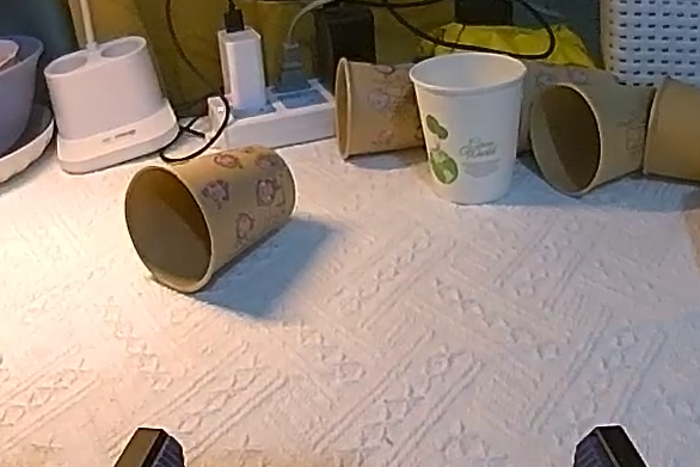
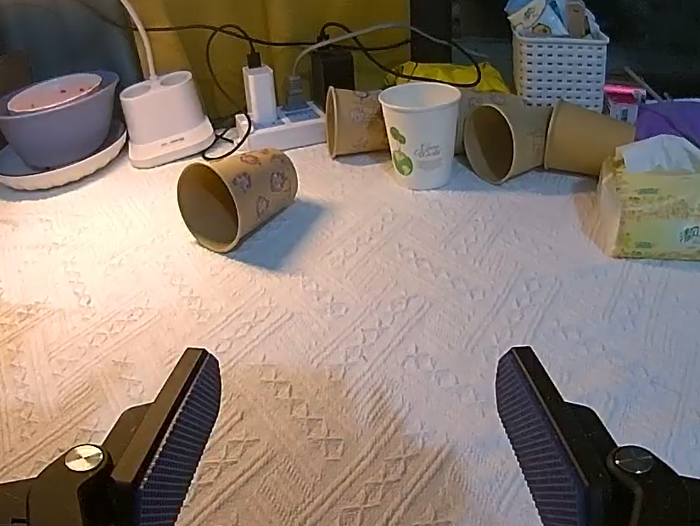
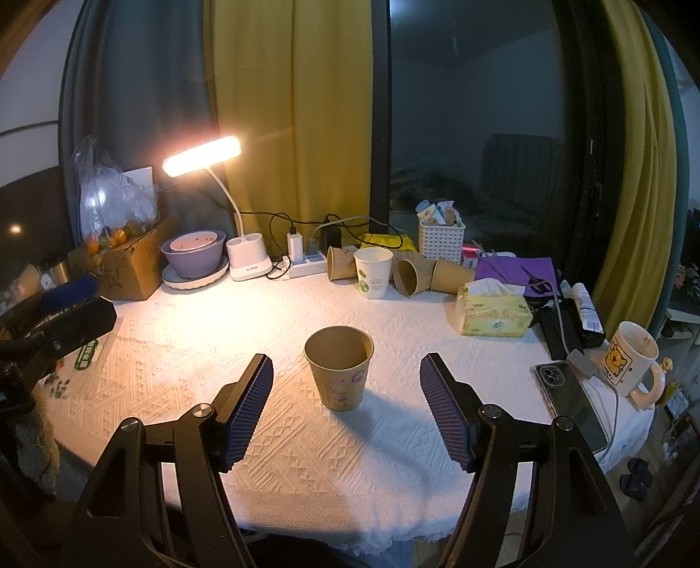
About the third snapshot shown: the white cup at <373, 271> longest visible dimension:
10.1 centimeters.
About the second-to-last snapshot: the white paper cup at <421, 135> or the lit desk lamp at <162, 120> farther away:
The lit desk lamp.
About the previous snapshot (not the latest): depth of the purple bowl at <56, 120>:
47.8 centimeters.
